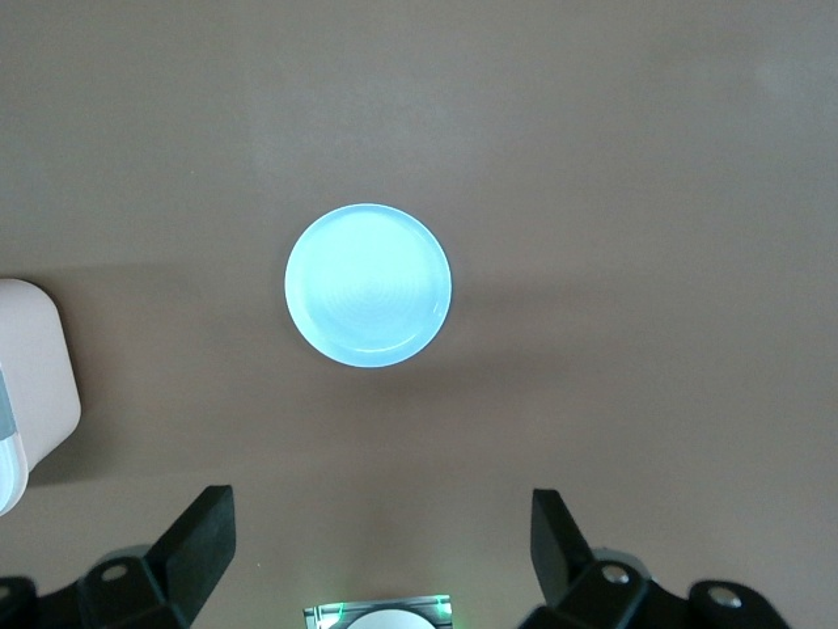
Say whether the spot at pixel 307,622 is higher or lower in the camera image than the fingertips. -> Lower
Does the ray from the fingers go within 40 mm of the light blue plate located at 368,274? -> No
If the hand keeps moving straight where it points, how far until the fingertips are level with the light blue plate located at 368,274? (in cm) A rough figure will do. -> 42 cm
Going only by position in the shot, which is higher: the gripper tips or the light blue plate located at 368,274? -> The light blue plate located at 368,274
